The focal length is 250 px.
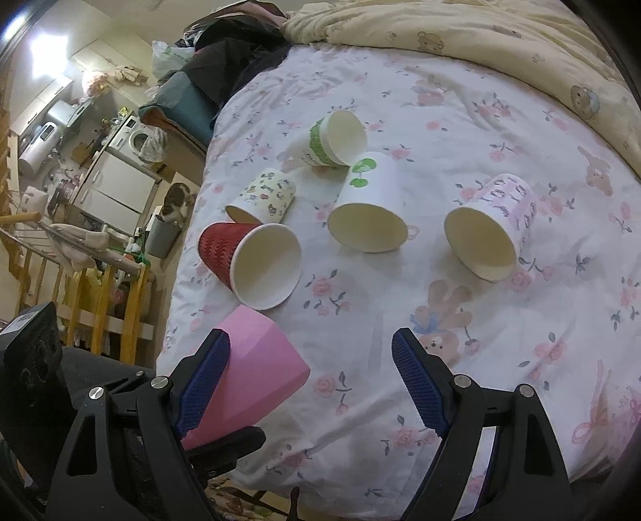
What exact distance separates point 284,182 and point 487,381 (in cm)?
29.3

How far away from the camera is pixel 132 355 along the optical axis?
1133mm

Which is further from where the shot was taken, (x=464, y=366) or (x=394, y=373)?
(x=394, y=373)

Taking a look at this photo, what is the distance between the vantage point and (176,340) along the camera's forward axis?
306mm

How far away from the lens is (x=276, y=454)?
7.30 inches

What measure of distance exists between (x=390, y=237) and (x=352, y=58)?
1.588ft

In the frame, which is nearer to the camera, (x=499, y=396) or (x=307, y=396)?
(x=499, y=396)

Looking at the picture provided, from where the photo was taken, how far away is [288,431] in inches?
7.72

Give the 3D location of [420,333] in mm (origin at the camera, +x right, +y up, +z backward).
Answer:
(91, -55, -185)

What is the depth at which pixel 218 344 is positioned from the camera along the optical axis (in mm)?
106

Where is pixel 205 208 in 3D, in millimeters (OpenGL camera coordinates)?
(-182, 102, -396)

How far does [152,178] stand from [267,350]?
2.982 meters

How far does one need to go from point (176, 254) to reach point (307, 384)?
150.3cm

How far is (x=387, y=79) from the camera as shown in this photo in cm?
32.7

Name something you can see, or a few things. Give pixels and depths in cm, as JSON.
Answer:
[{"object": "floral bedsheet", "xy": [441, 341], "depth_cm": 17.2}]

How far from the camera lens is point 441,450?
46 millimetres

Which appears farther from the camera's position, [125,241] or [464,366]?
[125,241]

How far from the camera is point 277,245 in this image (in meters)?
0.256
